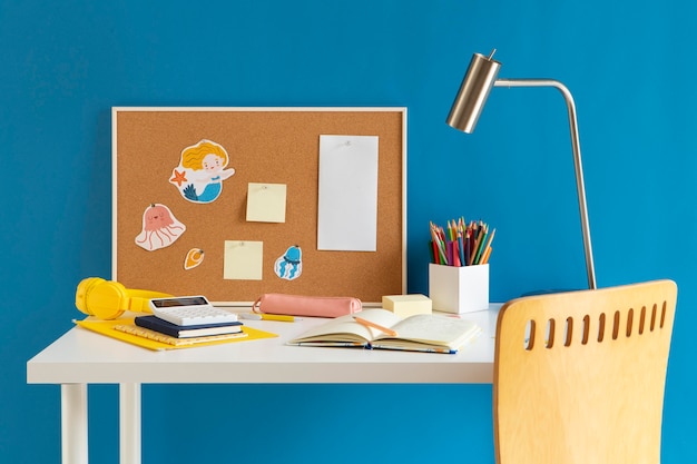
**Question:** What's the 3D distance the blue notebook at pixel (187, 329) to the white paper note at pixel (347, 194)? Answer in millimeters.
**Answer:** Estimated: 560 mm.

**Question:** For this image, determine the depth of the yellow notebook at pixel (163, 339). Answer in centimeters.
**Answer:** The depth is 206.7 cm.

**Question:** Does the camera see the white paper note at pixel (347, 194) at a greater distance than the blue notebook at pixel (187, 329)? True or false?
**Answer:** True.

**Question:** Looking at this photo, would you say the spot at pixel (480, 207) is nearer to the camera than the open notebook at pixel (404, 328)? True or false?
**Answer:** False.

